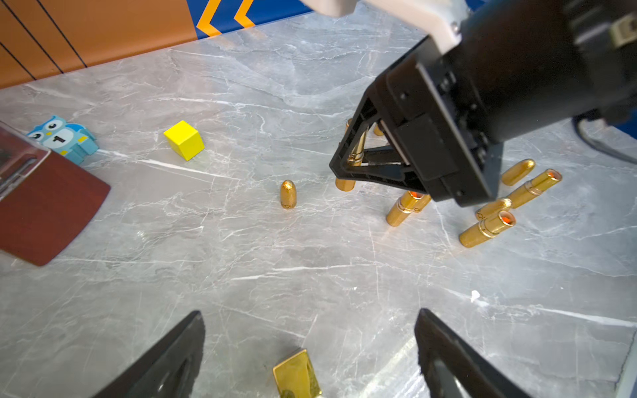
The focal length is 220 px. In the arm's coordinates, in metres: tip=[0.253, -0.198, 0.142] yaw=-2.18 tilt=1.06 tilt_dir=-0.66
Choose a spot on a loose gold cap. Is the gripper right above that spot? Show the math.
Loose gold cap: pixel (288, 194)
Where the gripper would land: (298, 338)
Gap right in the picture: about -0.017 m
Gap up in the picture: about 0.127 m
Picture right, in the arm's axes = (cos(yaw), sin(yaw)) = (cos(-2.18), sin(-2.18)) = (-0.572, -0.820)
Picture up, in the arm's axes = (-sin(yaw), cos(yaw)) = (0.820, -0.572)
Move = gap right * picture right + gap up * picture up = -0.017 * (-0.572, -0.820) + 0.127 * (0.820, -0.572) = (0.114, -0.059) m
New position = tip + move = (0.253, -0.198) + (0.114, -0.059) = (0.367, -0.257) m
Distance to move = sqrt(0.114^2 + (-0.059)^2) = 0.128 m
Lined up (within 0.02 m)? 0.128 >= 0.02, so no
